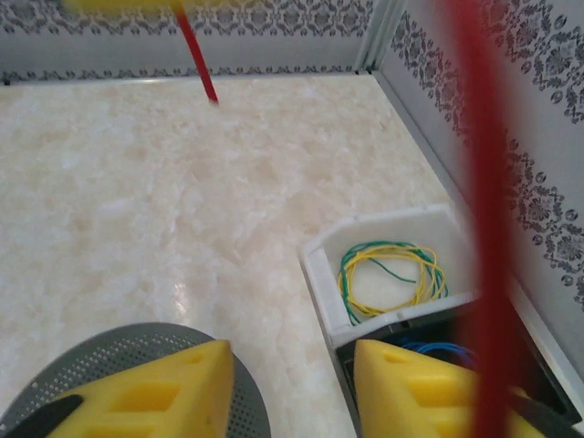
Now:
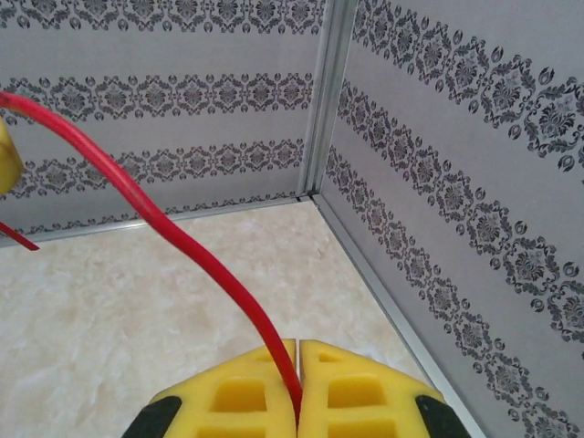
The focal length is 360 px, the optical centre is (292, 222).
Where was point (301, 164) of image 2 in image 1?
[365, 34]
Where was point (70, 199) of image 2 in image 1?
[122, 44]
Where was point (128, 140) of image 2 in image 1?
out of view
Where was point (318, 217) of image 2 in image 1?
[379, 92]
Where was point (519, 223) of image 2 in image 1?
out of view
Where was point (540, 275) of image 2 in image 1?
out of view
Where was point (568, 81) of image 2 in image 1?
out of view
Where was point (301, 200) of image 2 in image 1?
[361, 74]
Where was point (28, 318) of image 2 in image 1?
[99, 152]
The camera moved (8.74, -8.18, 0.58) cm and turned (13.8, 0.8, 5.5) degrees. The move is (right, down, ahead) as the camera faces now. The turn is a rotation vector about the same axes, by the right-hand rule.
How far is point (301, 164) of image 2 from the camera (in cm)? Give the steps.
Match in image 1: (365, 34)
Lens distortion: small
With the camera's turn undone = (365, 34) rotated by (-13.8, -0.8, -5.5) degrees = (341, 129)
Disparity in x = 341 - 301 = 40 px
Pixels from centre = 341 - 292 = 49 px
Depth = (focal length * move right - pixels from centre * move ahead) / disparity = (360 * 8.74 - 49 * 0.58) / 40 = (3146.4 - 28.42) / 40 = 3117.98 / 40 = 77.9 cm
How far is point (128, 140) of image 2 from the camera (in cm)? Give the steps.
Match in image 1: out of view, so can't triangulate
Estimated depth ~ 61.4 cm
